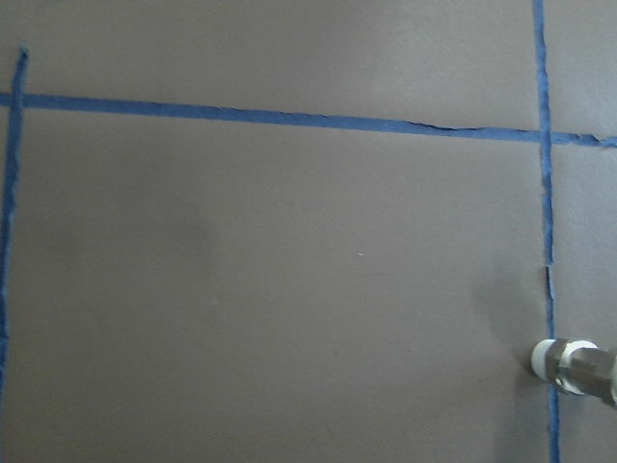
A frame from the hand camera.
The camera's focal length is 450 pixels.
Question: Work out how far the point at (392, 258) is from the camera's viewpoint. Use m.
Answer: 0.342 metres.

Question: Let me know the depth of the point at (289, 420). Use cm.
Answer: I'd say 32.2 centimetres.

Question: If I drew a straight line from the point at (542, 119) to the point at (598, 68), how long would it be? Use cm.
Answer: About 7.2 centimetres apart.

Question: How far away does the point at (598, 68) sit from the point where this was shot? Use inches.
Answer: That's 15.0 inches.

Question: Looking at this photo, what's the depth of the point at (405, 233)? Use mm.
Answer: Depth: 345 millimetres.

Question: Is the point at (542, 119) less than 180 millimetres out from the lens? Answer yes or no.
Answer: No.

